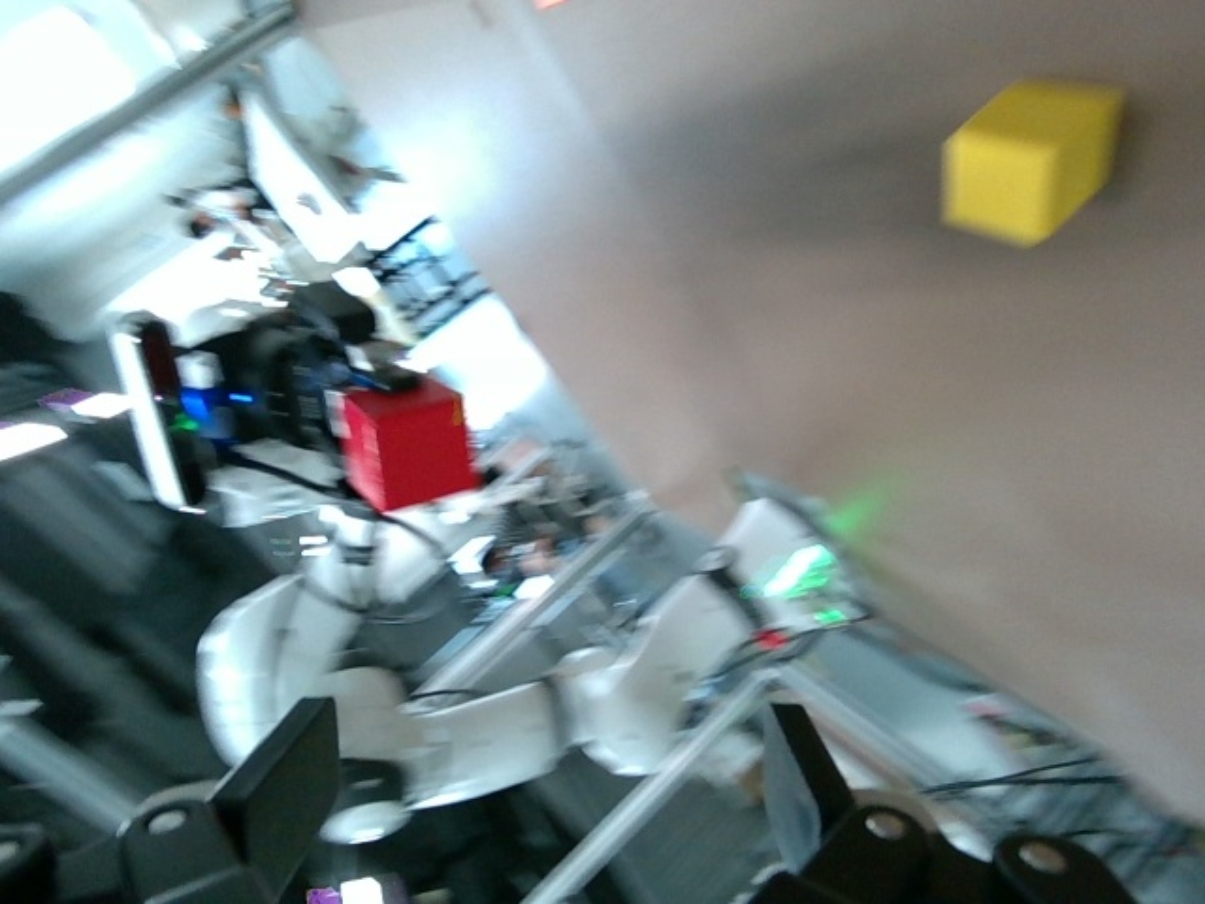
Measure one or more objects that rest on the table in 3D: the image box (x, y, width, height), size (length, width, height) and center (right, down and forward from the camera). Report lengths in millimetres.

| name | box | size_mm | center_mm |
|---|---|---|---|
| yellow cube | [943, 81, 181, 166] | [55, 48, 52] | [205, -141, 345] |

